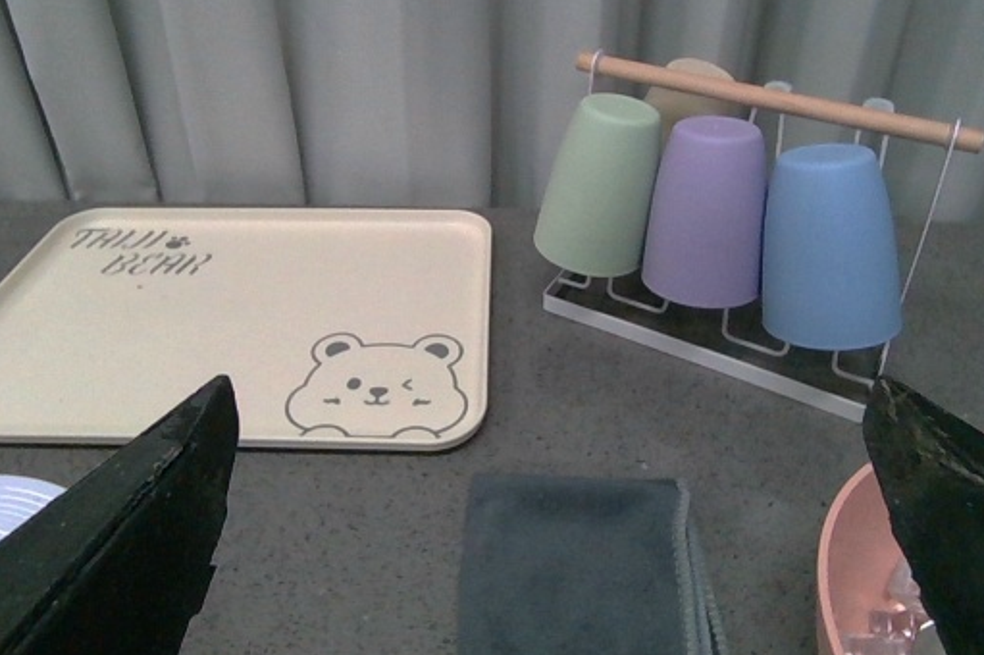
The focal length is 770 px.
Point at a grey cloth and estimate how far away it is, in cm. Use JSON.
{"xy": [580, 573], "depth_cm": 37.4}
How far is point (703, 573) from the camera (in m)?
0.369
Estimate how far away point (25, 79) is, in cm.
67.2
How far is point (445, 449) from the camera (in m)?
0.457
